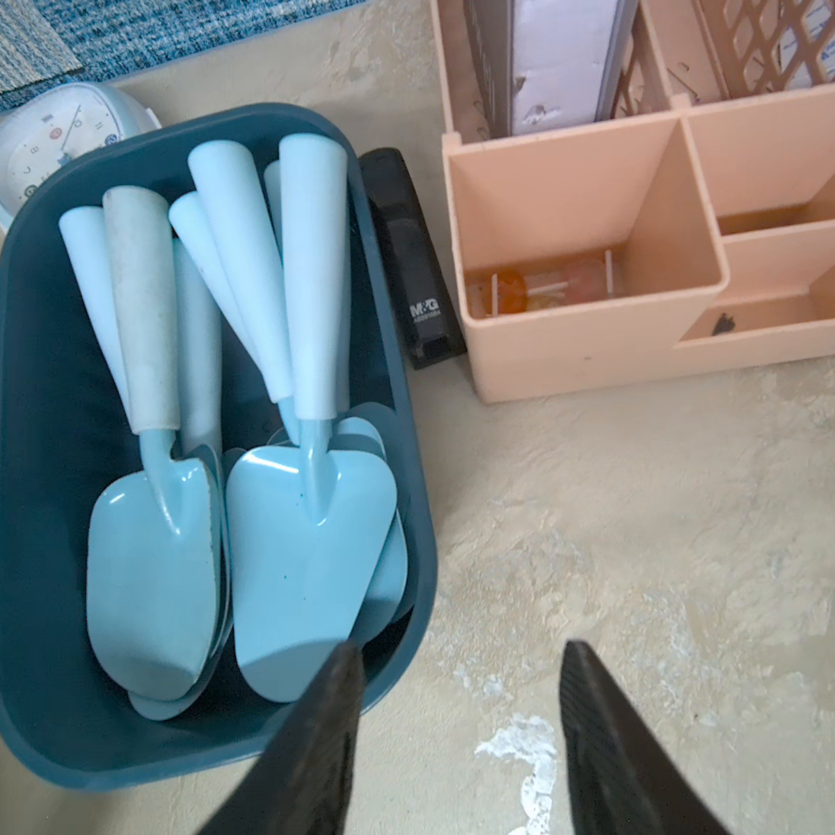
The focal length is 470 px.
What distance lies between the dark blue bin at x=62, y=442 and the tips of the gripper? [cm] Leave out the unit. 21.7
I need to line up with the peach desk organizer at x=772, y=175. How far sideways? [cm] 12.8 right
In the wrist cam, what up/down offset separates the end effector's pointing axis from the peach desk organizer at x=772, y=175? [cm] 8.4 up
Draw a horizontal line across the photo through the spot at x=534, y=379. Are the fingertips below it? yes
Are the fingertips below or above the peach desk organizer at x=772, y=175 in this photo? below
